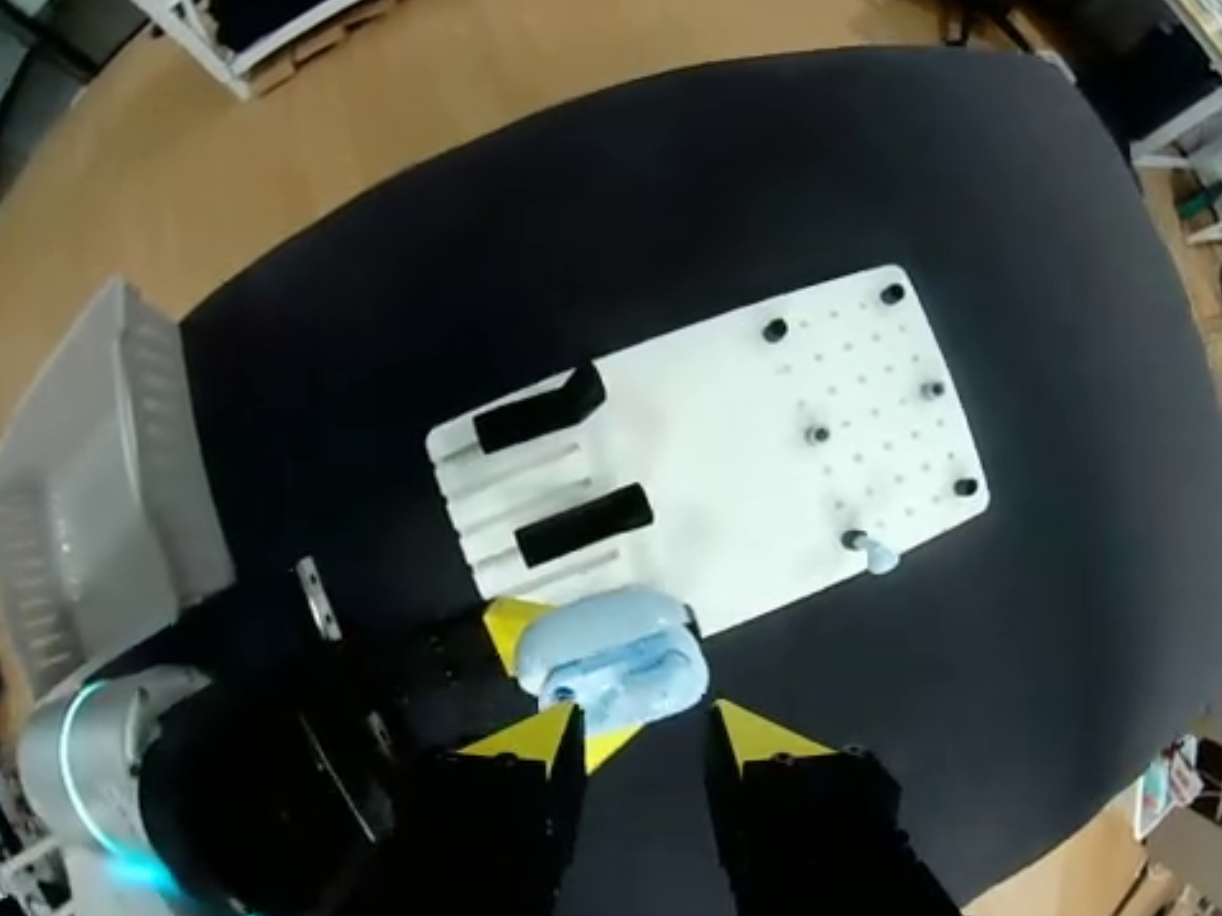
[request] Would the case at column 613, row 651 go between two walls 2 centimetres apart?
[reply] No
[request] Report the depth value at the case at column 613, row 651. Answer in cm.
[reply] 14.4
